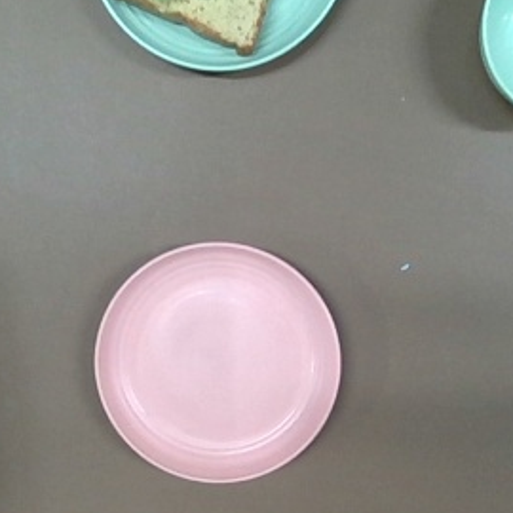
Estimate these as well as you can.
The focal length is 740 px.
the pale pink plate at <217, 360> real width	20.2 cm.
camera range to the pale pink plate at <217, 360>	61.8 cm.
